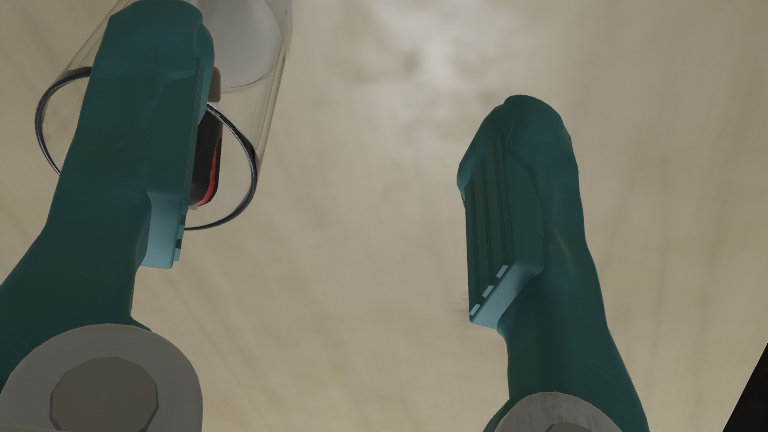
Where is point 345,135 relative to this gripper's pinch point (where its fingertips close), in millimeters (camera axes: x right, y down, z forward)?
(-13, -22, 229)

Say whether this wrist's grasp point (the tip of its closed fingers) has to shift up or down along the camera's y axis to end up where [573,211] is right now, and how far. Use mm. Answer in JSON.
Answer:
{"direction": "down", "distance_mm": 19}

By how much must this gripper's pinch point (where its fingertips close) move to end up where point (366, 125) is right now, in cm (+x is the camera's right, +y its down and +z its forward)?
(-0.2, -2.6, 22.3)

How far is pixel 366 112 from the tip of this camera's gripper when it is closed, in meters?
0.22

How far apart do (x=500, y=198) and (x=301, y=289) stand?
368 mm

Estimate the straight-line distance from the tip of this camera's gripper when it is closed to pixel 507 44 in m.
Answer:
0.20

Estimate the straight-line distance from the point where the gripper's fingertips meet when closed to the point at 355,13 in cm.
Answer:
18.7

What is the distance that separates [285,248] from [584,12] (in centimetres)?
23.3

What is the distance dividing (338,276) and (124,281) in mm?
374

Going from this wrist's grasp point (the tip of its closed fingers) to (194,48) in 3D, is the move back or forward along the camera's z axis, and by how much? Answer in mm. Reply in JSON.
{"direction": "back", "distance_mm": 19}

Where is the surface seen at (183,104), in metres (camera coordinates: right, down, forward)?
(-0.028, -0.016, 0.095)

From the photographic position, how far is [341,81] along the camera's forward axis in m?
0.32

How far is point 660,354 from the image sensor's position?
48.0 cm

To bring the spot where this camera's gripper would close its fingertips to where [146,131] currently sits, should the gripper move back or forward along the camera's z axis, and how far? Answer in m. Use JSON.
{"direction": "back", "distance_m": 0.031}

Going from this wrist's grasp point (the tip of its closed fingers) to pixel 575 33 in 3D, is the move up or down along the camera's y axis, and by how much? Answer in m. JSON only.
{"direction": "up", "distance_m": 0.059}

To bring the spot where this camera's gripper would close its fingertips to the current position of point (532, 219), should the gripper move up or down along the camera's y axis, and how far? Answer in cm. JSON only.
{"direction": "down", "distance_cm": 2.0}

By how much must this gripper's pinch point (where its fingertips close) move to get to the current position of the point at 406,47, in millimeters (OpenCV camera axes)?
(17, -57, 185)

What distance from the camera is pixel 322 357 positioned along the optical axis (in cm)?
53.3

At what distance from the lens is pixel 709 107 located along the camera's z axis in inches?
12.37

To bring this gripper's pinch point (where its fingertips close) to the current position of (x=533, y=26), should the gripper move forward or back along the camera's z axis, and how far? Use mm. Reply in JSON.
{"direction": "forward", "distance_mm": 170}
